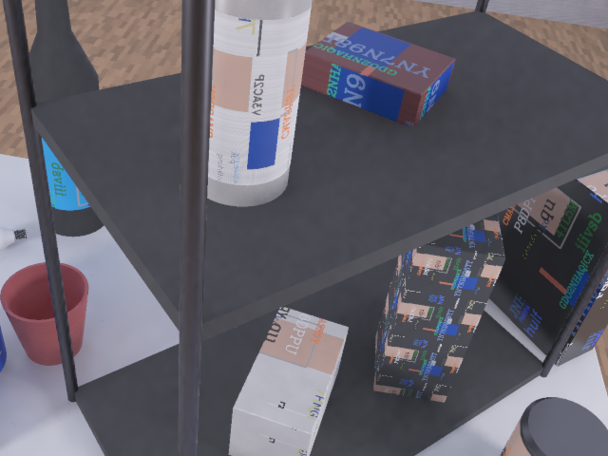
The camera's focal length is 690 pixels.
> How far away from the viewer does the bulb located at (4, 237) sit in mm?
Around 759 mm.
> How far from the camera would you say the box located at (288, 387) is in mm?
Its depth is about 578 mm.
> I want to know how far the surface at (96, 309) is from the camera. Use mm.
It's about 724 mm away.
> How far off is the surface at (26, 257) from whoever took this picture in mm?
It's about 768 mm away.
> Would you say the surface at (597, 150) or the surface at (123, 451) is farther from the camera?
The surface at (123, 451) is further away.
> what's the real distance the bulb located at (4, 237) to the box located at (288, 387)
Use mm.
About 385 mm.
